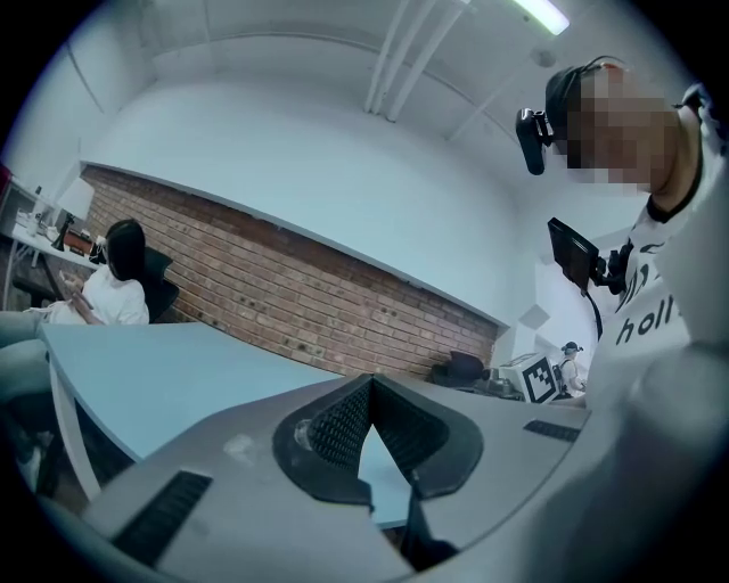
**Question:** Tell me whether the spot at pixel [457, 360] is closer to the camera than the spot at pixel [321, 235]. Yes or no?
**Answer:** No.

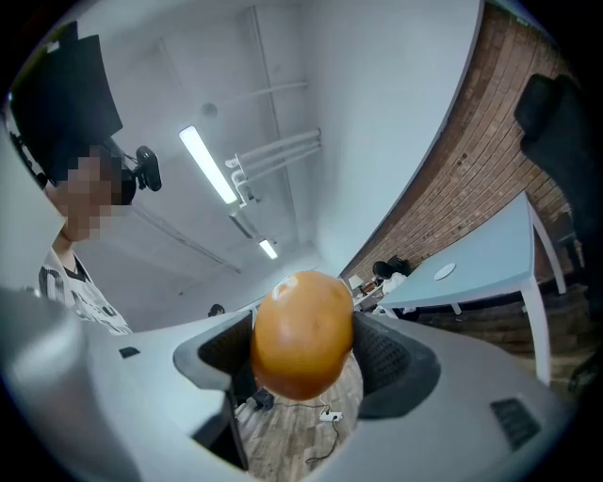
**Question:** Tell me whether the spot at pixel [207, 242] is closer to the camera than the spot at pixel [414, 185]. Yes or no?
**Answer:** No.

